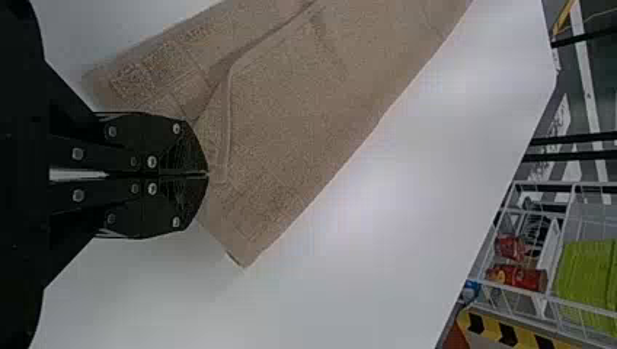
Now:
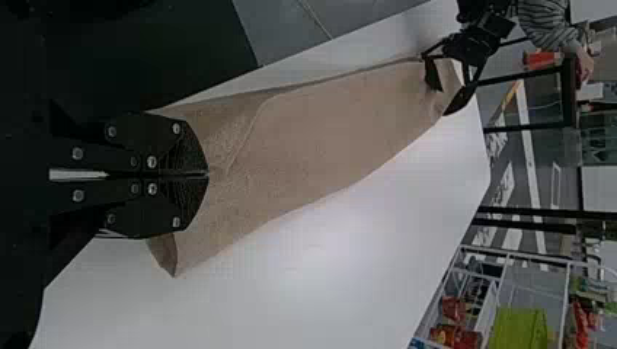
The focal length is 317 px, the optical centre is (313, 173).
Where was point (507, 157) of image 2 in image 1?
[562, 91]
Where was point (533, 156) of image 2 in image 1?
[591, 85]
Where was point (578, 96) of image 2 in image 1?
out of view
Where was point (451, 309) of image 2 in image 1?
[510, 248]
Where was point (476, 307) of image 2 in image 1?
[535, 249]
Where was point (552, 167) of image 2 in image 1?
[614, 101]
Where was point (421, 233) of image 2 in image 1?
[479, 135]
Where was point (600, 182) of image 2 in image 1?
out of view
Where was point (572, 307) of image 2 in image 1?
out of view
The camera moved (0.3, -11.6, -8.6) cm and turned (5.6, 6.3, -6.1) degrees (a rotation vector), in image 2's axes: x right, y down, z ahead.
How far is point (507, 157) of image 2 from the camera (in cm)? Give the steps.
In image 1: (562, 91)
Lens distortion: small
Corrected for the turn = (562, 91) rotated by (-5.6, -6.3, 6.1) degrees = (512, 151)
Disparity in y = 151 - 157 = -6 px, too small to triangulate
Depth by eye ≈ 422.0 cm
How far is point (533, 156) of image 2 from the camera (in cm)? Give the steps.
In image 1: (591, 85)
Lens distortion: small
Corrected for the turn = (591, 85) rotated by (-5.6, -6.3, 6.1) degrees = (536, 148)
Disparity in y = 148 - 156 = -8 px, too small to triangulate
Depth by eye ≈ 543.6 cm
